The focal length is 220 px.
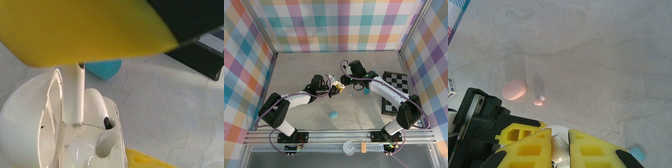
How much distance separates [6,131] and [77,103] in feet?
0.08

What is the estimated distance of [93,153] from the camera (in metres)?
0.07

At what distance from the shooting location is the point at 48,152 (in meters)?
0.06

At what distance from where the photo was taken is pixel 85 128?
0.07 m

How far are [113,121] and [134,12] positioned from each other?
0.05 m

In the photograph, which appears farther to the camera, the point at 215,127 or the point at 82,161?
the point at 215,127

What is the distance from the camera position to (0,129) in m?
0.06

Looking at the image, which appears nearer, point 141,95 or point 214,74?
point 141,95

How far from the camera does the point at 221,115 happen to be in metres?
0.33

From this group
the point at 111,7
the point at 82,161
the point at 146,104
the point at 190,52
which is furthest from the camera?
the point at 190,52

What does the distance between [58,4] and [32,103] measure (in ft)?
0.11

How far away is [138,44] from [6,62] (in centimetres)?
29.1

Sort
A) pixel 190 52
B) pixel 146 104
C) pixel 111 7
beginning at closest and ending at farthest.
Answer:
pixel 111 7 < pixel 146 104 < pixel 190 52

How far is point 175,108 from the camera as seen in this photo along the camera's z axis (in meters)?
0.32

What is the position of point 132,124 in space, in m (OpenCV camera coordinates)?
(0.025, 0.049, 0.279)

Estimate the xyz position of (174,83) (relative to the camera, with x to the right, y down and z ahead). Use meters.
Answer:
(0.094, -0.001, 0.351)

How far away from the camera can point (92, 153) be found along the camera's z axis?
68 millimetres

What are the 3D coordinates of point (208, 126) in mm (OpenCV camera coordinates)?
(128, 57, 310)

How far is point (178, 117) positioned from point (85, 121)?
0.25 m

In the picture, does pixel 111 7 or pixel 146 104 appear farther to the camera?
pixel 146 104

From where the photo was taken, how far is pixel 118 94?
1.004ft

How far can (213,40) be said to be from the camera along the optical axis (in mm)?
388

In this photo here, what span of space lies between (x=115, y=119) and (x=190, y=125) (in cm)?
24.7
